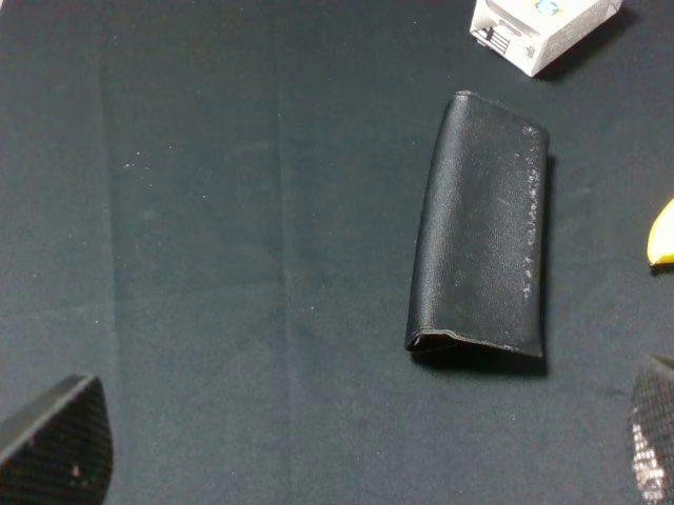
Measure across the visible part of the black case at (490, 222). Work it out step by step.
Actual span ≈ 7.4 cm
Edge pixels: (421, 220), (541, 225)
Apparent span = √((541 - 421)² + (225 - 220)²) = 120 px
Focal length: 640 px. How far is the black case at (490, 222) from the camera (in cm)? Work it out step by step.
Distance from the camera = focal length · actual span / apparent span = 640 · 7.4 / 120 = 39.5 cm
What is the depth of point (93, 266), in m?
0.402
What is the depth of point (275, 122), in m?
0.460
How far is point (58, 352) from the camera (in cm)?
37.4
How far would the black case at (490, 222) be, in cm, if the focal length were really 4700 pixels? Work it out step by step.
Distance from the camera = focal length · actual span / apparent span = 4700 · 7.4 / 120 = 289.8 cm
